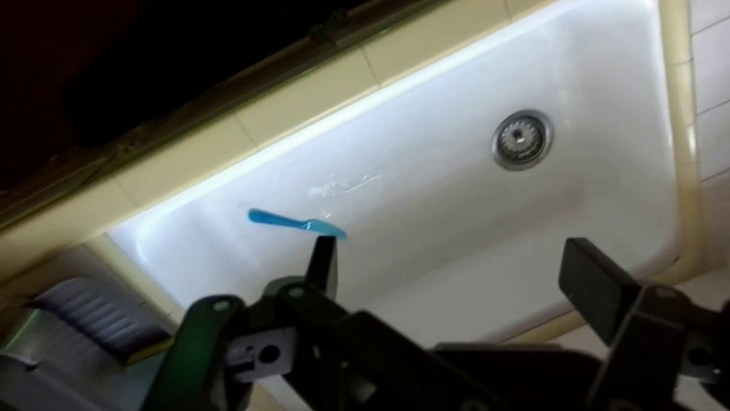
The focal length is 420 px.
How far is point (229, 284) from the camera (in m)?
0.69
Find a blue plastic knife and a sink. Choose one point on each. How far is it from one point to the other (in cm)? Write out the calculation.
Blue plastic knife: at (296, 223), depth: about 72.4 cm
Sink: at (434, 149), depth: about 69.7 cm
Offset across the image: about 26.5 cm
Depth offset = 72.4 - 69.7 = 2.7 cm
Total distance = sqrt(offset across the image^2 + depth offset^2) = sqrt(26.5^2 + 2.7^2) = 26.6 cm
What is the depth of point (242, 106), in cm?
45.5
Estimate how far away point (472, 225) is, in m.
0.78
